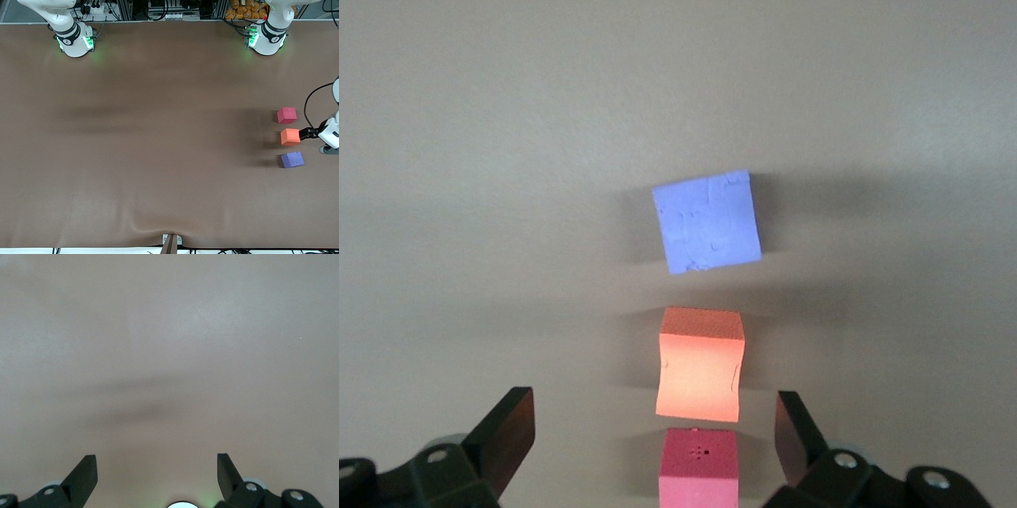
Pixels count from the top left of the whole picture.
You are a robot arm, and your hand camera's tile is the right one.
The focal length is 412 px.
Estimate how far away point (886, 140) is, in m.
0.299
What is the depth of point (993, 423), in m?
0.337
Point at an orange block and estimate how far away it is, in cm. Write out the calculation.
Location: (700, 364)
Edge pixels: (696, 419), (704, 309)
Size in pixels = √((704 - 696)² + (419 - 309)²) = 110 px
Real size ≈ 8.3 cm
Distance from the camera = focal length × real size / size in pixels = 412 × 8.3 / 110 = 31.1 cm
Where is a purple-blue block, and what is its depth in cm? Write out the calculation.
Location: (707, 222)
Edge pixels: (660, 230), (755, 214)
Size in pixels = √((755 - 660)² + (230 - 214)²) = 96 px
Real size ≈ 6.1 cm
Distance from the camera = focal length × real size / size in pixels = 412 × 6.1 / 96 = 26.2 cm
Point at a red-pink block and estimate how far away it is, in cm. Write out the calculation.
Location: (700, 471)
Edge pixels: (660, 467), (737, 467)
Size in pixels = 737 - 660 = 77 px
Real size ≈ 5.9 cm
Distance from the camera = focal length × real size / size in pixels = 412 × 5.9 / 77 = 31.6 cm
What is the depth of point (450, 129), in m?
0.320
